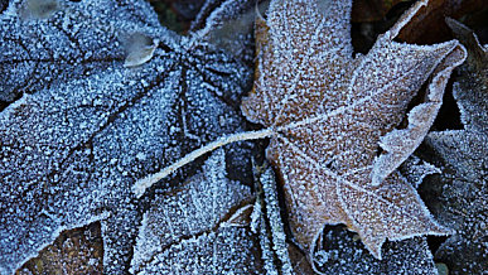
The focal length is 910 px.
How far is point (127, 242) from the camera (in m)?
0.27
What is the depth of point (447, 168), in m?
0.28
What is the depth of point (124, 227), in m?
0.27
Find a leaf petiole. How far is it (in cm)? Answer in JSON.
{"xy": [198, 154], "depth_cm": 27.2}
